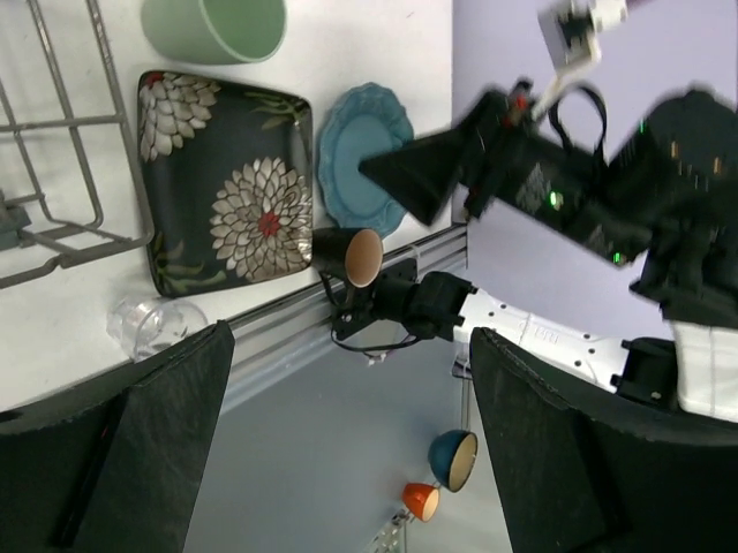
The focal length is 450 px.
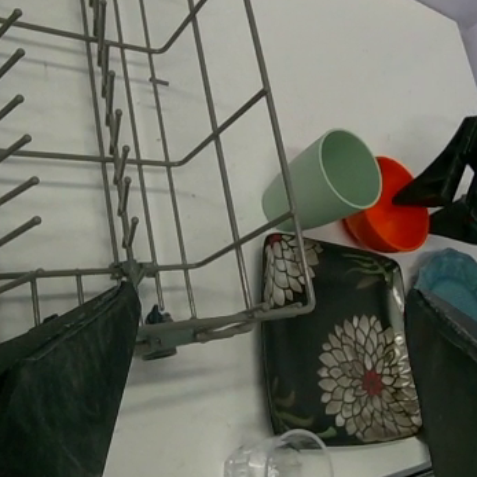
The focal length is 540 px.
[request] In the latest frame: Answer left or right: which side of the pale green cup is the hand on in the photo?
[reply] left
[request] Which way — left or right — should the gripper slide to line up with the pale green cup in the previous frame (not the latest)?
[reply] left
